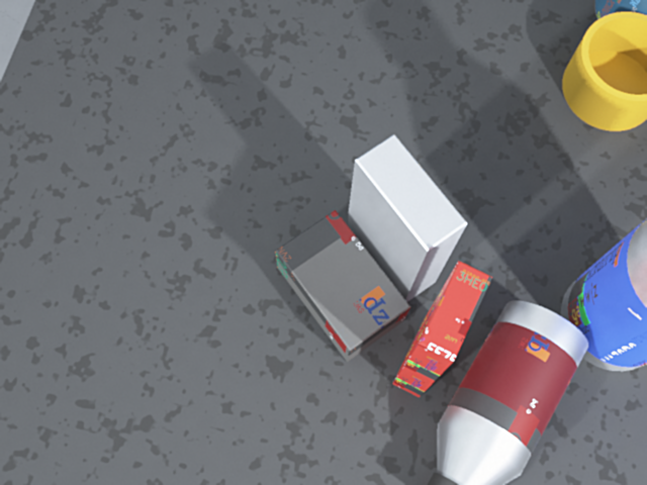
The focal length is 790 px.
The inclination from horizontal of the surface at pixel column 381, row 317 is 1°.
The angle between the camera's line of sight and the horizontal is 71°.
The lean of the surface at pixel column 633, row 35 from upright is 0°.
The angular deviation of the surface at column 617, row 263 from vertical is 0°.
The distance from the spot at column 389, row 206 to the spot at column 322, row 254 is 77 mm.
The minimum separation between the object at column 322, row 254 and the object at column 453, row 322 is 11 mm.
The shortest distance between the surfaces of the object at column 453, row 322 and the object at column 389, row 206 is 15 mm.
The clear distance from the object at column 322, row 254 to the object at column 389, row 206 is 6 mm.
